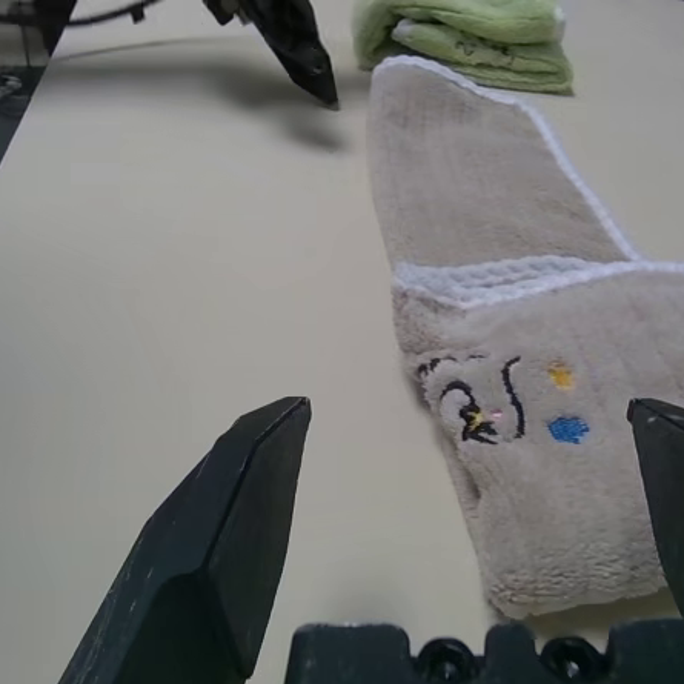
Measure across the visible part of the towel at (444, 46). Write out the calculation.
True span ≈ 16.9 cm
Endpoints: (354, 46), (560, 46)
Span in the image = 560 − 354 = 206 px
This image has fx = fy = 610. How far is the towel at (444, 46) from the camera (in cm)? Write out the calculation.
Depth = focal length × true span ÷ span in the image = 610 × 16.9 ÷ 206 = 50.0 cm
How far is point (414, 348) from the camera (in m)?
0.234
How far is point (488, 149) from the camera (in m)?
0.382
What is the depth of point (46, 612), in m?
0.164
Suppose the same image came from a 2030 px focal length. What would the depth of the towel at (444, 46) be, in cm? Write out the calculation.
Depth = focal length × true span ÷ span in the image = 2030 × 16.9 ÷ 206 = 166.5 cm
